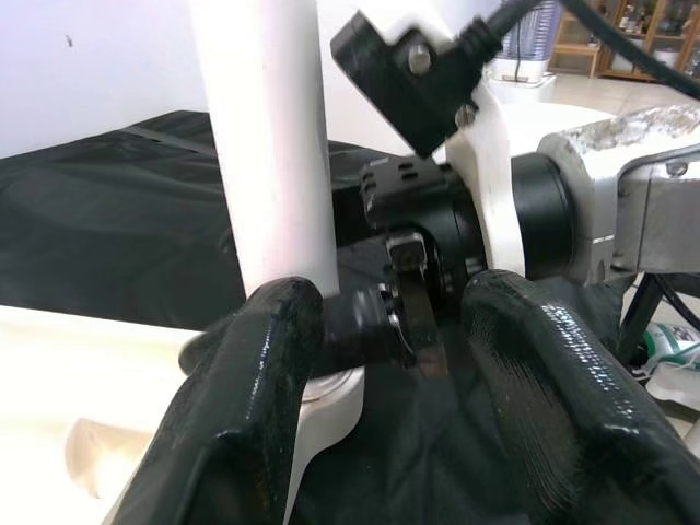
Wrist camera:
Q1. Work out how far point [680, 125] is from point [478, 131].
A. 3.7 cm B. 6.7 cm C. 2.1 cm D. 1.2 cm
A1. B

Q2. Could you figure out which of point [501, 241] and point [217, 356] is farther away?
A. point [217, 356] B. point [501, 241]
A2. B

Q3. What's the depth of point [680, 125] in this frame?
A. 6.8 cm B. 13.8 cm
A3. B

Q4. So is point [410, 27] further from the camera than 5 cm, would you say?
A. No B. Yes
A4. B

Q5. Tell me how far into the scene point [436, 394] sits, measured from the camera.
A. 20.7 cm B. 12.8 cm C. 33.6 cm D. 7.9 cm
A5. A

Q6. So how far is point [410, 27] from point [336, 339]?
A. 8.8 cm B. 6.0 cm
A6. A

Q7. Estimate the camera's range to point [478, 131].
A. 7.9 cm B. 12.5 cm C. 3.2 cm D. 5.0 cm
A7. B

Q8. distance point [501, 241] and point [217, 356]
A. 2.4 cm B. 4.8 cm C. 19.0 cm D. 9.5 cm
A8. D

